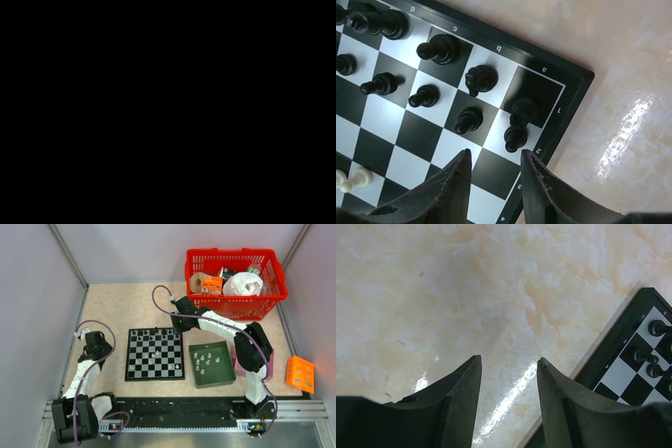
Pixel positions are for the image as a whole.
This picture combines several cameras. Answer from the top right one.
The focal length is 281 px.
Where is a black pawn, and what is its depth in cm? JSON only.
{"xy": [515, 136], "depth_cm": 18.6}
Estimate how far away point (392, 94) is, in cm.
20.5
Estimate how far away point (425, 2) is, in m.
0.18
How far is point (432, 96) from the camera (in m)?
0.19
